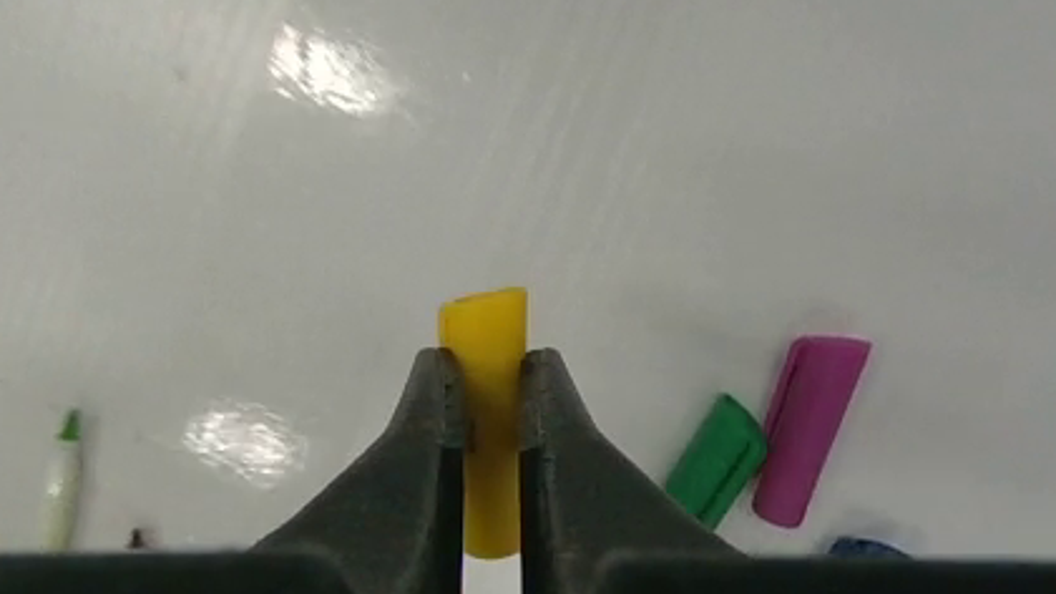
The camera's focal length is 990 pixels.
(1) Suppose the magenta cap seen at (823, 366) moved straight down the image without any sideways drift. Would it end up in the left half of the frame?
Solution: no
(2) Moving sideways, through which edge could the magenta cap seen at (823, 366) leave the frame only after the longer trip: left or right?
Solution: left
